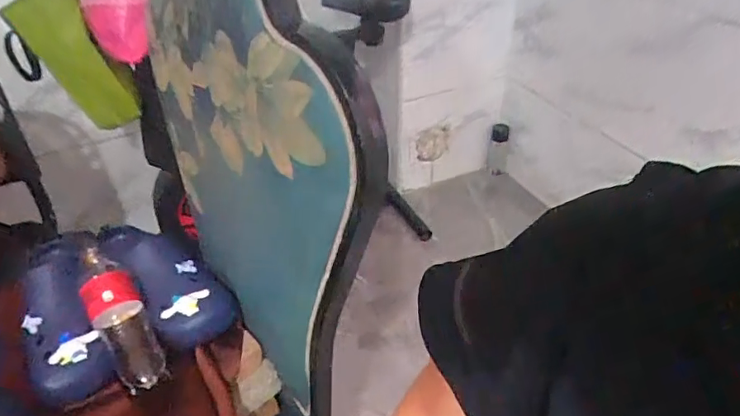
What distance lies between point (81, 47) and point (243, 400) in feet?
2.351

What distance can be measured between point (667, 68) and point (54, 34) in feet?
4.960

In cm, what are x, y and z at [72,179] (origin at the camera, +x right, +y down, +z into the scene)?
(-94.8, -9.1, 167.5)

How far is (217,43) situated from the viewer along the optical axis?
52.4cm

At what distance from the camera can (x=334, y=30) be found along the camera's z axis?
1426 mm

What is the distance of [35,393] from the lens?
62.9 cm

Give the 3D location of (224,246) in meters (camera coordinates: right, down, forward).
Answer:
(-0.195, 0.051, 0.704)

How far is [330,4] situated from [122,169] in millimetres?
876

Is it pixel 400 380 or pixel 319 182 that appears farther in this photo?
pixel 400 380

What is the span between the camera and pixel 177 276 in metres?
0.730

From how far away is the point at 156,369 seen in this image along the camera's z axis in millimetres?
635

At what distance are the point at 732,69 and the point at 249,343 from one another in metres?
1.517

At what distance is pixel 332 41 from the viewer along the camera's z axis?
4.809 feet

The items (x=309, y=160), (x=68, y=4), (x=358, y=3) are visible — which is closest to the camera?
(x=309, y=160)

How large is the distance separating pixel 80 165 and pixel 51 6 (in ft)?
2.773

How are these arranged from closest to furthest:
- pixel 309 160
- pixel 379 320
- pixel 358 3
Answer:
pixel 309 160 < pixel 358 3 < pixel 379 320

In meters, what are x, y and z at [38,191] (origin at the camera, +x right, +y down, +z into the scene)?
(-0.781, -0.040, 1.238)

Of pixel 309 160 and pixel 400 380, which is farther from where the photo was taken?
pixel 400 380

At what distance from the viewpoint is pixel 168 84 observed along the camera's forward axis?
64.8 cm

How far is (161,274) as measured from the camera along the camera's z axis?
72.3 centimetres

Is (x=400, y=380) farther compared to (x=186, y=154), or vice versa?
(x=400, y=380)

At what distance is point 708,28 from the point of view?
1.458 meters

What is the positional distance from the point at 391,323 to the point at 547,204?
793 mm
